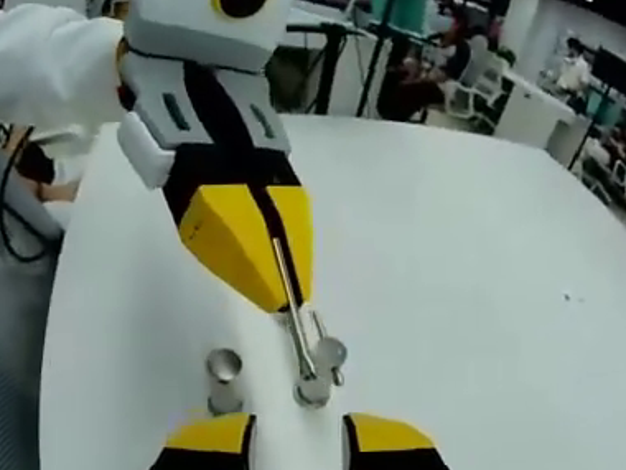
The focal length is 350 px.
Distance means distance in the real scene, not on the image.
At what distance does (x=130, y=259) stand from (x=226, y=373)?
183mm

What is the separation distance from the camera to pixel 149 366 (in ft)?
0.73

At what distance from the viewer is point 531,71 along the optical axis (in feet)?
13.70

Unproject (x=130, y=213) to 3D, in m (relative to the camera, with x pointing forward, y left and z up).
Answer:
(0.342, 0.193, 0.026)

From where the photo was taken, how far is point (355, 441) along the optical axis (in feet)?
0.27

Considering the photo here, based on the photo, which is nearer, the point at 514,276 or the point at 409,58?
the point at 514,276

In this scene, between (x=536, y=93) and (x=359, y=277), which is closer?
(x=359, y=277)

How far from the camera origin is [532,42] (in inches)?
159.39

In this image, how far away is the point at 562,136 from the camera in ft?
9.69

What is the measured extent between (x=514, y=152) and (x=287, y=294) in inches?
34.71

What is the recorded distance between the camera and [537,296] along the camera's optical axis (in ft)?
1.22

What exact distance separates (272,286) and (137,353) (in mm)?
177

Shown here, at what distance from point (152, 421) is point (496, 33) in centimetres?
620.2

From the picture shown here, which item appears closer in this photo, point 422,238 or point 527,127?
point 422,238

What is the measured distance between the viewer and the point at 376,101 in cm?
219.9

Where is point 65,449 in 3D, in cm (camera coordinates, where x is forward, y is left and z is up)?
(15.7, 16.1, -13.8)

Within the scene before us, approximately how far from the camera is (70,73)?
0.602 feet
